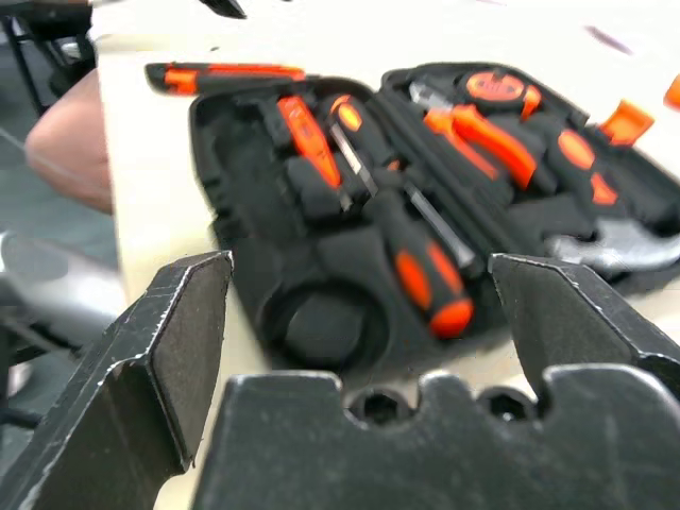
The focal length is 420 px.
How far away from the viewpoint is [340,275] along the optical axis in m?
0.203

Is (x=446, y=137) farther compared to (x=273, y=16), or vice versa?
(x=273, y=16)

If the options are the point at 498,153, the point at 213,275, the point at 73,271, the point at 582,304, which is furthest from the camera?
the point at 73,271

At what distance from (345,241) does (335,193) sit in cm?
4.0

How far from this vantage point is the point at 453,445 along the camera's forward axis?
4.3 cm

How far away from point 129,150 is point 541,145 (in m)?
0.289

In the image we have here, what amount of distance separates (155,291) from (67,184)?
868 millimetres

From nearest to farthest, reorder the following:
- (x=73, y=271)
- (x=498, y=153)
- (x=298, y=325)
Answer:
(x=298, y=325) → (x=498, y=153) → (x=73, y=271)

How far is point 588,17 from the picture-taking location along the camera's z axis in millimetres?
523

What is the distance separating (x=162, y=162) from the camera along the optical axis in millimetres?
290

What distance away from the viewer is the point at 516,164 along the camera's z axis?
10.76 inches

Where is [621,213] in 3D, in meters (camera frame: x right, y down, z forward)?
(0.167, -0.023, 0.243)

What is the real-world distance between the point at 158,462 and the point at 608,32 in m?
0.615

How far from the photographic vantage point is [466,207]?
234mm

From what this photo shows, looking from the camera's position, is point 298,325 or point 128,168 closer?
point 298,325

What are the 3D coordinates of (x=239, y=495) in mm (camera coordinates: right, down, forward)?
(-9, 24, 40)

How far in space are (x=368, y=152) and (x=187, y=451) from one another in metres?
0.239

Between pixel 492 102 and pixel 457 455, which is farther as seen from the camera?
pixel 492 102

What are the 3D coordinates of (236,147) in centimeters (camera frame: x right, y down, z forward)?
(-6.9, -7.4, 29.3)

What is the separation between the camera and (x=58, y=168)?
2.502ft

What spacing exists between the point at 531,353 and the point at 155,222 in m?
0.223

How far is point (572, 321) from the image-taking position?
69mm

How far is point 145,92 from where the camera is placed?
356 mm
